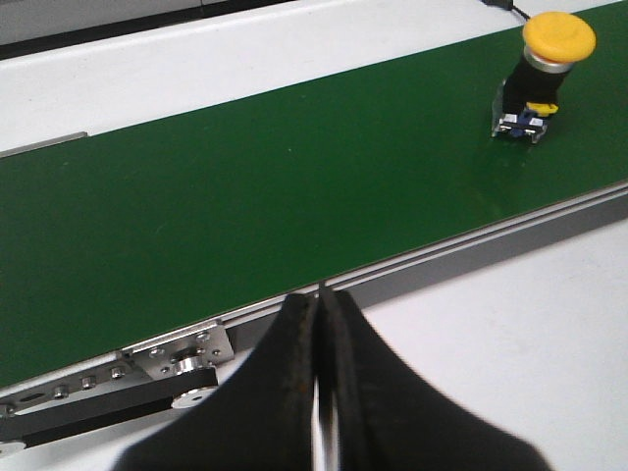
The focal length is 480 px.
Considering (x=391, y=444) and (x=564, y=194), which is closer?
(x=391, y=444)

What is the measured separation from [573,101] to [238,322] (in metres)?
0.270

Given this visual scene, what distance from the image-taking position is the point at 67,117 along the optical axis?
423mm

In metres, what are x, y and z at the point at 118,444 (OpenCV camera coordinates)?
(-0.118, 0.139, 0.291)

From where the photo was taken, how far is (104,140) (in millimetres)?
322

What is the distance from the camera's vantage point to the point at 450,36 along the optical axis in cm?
48.5

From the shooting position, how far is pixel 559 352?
1.046 feet

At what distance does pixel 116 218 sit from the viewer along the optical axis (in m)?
0.292

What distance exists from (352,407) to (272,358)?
19mm

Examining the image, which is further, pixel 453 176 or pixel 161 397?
pixel 453 176

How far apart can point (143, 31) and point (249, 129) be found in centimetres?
23.4

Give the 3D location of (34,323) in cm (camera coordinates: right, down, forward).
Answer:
(-14.8, 5.8, 25.7)

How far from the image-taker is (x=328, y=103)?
34.1cm

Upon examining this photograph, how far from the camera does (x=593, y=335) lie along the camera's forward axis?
32.4cm

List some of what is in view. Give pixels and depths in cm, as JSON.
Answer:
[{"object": "yellow button", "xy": [542, 74], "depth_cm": 28.7}]

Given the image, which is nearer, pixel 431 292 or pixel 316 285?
pixel 316 285

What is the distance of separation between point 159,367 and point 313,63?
311 mm

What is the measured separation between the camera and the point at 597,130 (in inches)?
12.66
